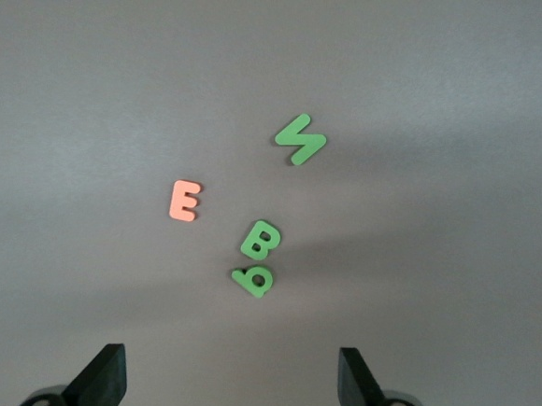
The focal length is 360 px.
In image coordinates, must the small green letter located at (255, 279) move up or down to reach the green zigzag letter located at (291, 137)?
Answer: up
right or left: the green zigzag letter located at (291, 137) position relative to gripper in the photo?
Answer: right
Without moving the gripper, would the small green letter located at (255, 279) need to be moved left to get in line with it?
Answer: yep
